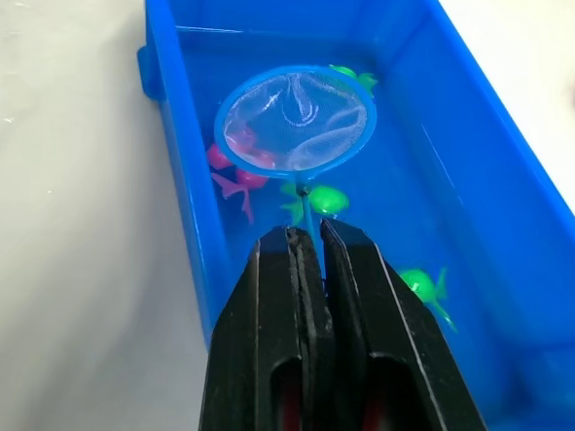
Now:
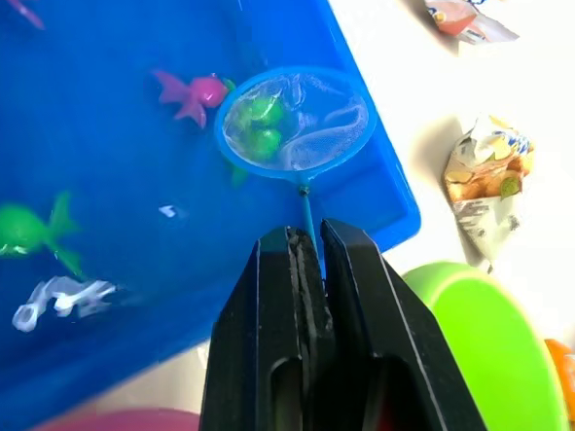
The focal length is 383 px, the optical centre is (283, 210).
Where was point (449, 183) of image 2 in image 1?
out of view
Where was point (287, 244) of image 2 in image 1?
on the gripper
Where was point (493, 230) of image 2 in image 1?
out of view
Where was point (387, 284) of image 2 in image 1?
on the gripper
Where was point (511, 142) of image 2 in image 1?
out of view
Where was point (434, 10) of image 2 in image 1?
out of view
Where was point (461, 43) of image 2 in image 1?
out of view
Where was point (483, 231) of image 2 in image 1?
out of view
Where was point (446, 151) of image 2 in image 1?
out of view
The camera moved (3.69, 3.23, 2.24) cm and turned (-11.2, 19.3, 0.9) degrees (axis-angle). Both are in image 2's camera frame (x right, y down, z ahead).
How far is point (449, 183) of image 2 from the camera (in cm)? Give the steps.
Match in image 1: out of view, so can't triangulate
Depth ≈ 31.7 cm
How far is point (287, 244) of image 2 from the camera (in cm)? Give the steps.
Match in image 1: it moves with the camera, so can't triangulate
Depth ≈ 7.8 cm
